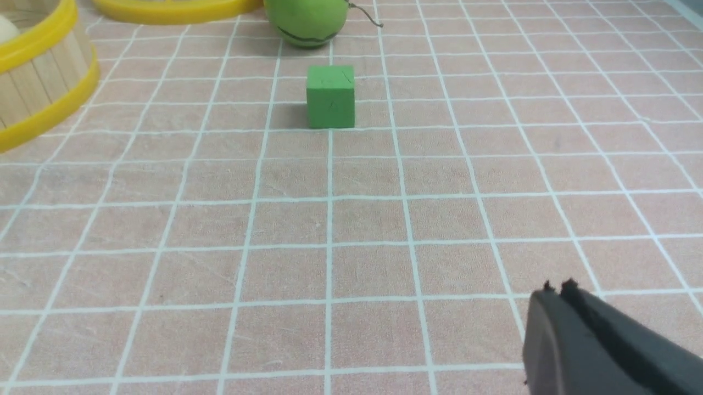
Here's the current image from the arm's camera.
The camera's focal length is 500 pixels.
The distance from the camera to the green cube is 368 mm.
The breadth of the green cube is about 36 mm.
